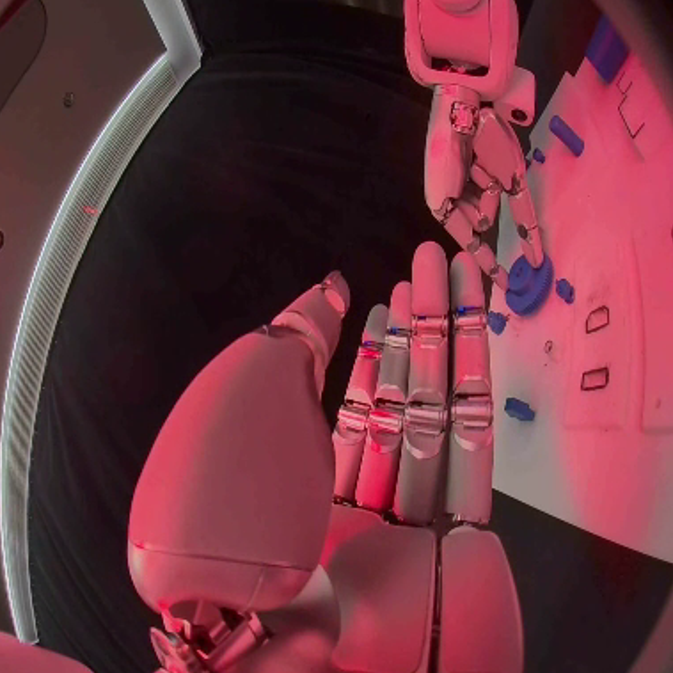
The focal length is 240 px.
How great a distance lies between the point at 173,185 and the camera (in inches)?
28.96

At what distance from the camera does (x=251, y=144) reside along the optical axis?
74.4 cm

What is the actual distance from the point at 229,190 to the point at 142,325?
1.493 ft

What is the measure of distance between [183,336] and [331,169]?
59.8 cm

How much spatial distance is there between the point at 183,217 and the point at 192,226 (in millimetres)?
63

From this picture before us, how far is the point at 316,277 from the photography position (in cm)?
63.4

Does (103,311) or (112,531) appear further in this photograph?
(103,311)

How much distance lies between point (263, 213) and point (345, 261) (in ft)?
0.910

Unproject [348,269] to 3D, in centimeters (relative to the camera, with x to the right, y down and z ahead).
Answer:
(3.4, -14.1, 63.1)

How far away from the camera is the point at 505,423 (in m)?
0.229

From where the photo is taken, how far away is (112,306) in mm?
640

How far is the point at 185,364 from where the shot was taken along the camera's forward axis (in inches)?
23.37

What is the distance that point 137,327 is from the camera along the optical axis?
621 mm

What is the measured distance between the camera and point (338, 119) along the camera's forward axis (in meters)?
0.745

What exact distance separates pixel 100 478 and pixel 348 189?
3.688 ft

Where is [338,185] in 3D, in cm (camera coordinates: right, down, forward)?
(1.2, -36.2, 68.3)

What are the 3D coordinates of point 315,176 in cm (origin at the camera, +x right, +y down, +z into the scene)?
(-5.8, -39.6, 69.4)

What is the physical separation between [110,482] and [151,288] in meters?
0.550

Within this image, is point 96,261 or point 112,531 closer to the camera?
point 112,531

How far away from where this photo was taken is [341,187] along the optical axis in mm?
681
